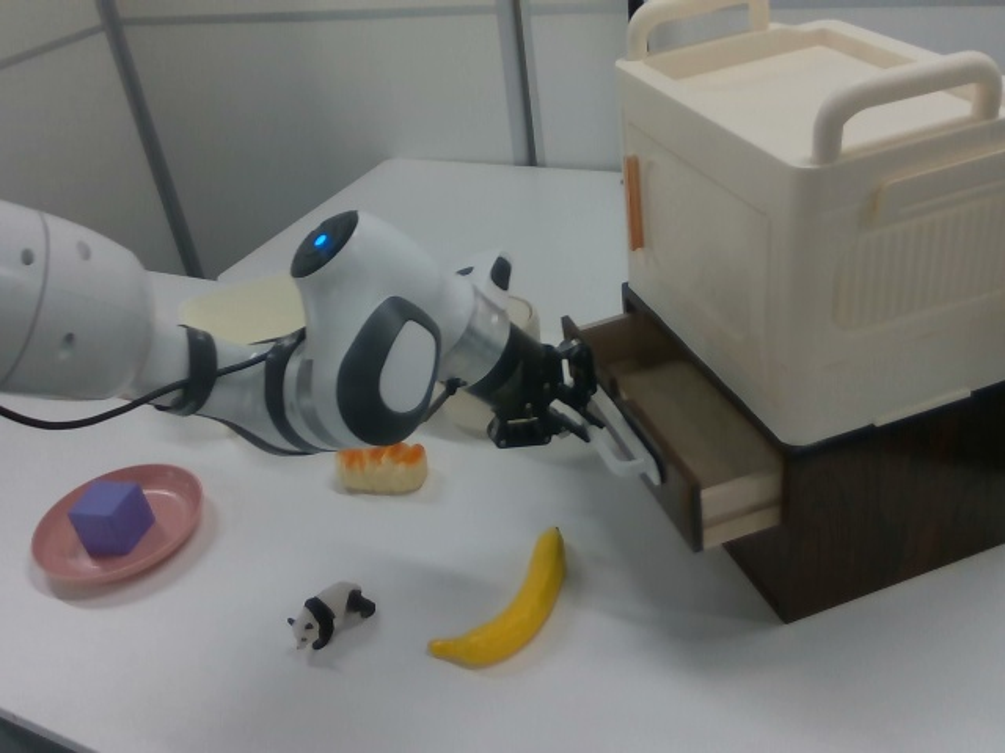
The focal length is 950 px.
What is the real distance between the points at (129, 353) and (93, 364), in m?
0.023
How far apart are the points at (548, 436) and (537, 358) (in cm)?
10.5
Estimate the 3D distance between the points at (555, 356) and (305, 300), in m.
0.254
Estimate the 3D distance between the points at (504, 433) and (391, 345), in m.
0.233
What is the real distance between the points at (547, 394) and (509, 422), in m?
0.046
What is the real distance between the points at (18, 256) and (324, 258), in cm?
23.1
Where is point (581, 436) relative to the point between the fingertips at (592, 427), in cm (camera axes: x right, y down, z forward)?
-1.2, 0.8, -1.5
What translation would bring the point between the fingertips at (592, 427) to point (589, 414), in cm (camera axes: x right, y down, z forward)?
-0.6, -1.4, -2.7
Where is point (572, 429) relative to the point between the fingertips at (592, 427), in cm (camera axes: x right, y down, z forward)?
-2.2, 0.0, -2.6
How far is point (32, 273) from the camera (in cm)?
51.5
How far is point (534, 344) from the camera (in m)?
0.851
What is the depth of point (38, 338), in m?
0.521
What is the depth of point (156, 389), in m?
0.686
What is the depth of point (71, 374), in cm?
54.4
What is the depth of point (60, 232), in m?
0.539
